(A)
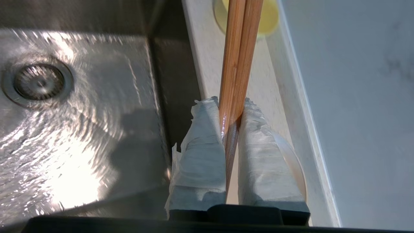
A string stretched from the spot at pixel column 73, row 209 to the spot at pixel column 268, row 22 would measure 53.7 cm.
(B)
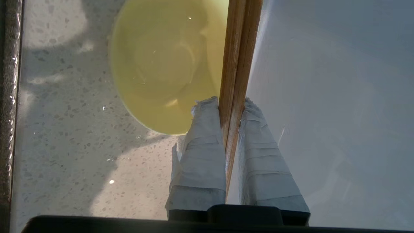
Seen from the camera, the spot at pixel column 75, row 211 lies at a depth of 20.2 cm.
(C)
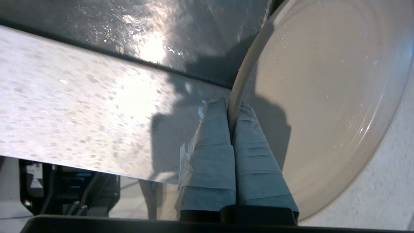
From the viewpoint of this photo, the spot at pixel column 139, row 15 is 19.3 cm away.
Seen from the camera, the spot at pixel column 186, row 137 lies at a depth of 19.1 cm.
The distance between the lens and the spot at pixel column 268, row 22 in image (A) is 39.6 cm.
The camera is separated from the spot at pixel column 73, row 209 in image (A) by 41.2 cm.
